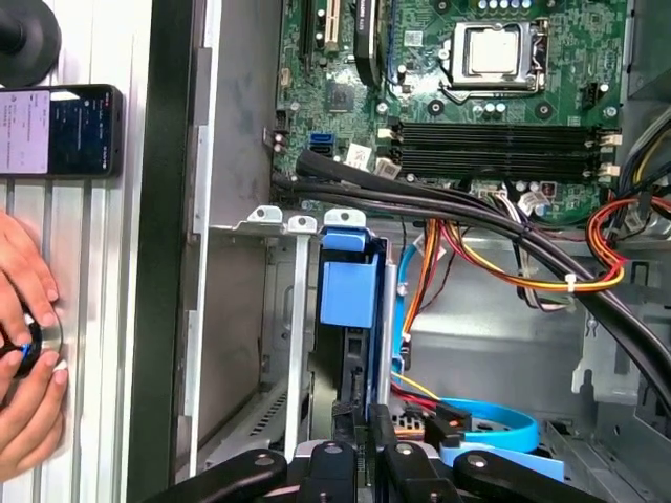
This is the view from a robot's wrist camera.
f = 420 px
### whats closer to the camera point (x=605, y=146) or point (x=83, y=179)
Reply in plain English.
Point (x=605, y=146), I think.

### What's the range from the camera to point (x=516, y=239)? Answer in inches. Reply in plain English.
Estimated at 9.3in.

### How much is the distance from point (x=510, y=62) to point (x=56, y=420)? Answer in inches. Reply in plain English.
Roughly 18.2in.

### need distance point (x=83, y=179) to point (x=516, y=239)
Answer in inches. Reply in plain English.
It comes to 13.7in.

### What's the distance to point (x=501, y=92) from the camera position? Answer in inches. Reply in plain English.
About 11.5in from the camera.

